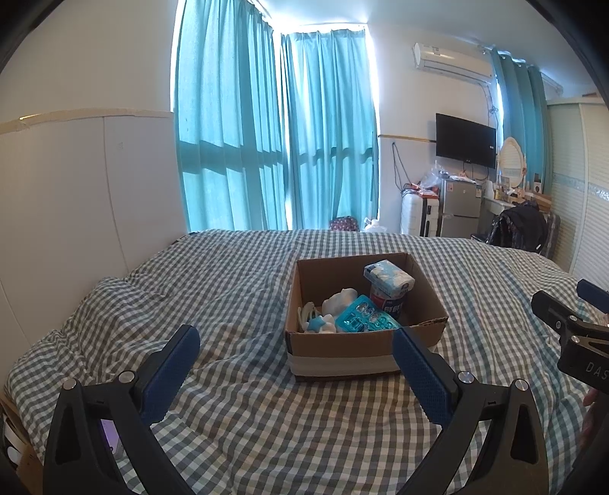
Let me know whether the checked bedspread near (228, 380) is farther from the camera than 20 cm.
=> yep
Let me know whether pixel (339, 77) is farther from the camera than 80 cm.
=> yep
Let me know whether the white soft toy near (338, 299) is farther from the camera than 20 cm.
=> yep
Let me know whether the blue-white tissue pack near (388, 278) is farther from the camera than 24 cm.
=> yep
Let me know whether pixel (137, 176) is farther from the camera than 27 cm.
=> yep
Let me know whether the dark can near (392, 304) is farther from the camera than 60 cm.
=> nope
